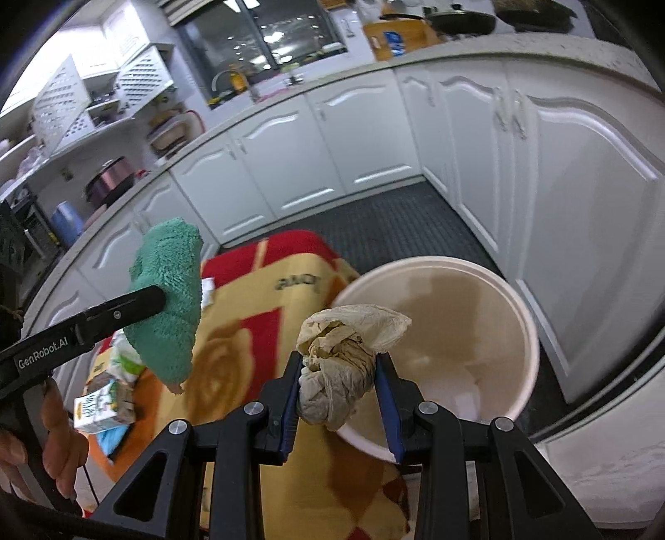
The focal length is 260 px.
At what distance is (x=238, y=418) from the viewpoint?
70 mm

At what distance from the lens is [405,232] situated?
1.111 metres

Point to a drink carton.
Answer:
(102, 405)

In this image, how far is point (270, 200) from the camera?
4.690 feet

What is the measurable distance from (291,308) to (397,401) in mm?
207

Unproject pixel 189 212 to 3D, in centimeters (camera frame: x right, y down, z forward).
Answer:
(-90.4, -52.1, 135.8)

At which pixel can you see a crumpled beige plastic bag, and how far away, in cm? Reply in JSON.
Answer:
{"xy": [345, 365], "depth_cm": 10.6}

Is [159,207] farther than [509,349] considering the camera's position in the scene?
Yes

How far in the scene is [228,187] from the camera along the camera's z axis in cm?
133.4

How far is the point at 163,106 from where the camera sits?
1.231 meters

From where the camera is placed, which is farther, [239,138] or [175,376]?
[239,138]

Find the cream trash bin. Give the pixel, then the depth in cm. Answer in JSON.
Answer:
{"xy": [523, 374], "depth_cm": 20.2}

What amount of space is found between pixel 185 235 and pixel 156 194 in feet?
4.431

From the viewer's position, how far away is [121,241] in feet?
2.719

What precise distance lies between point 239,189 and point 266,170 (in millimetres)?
203

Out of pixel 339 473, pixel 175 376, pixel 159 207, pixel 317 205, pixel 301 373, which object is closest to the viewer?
pixel 301 373

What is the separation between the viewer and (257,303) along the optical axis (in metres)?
0.297

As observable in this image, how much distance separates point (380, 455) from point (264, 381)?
0.128 metres

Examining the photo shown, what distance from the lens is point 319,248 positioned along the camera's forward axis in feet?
1.186

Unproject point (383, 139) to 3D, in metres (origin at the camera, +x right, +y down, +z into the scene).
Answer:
(0.261, -0.837, 1.179)
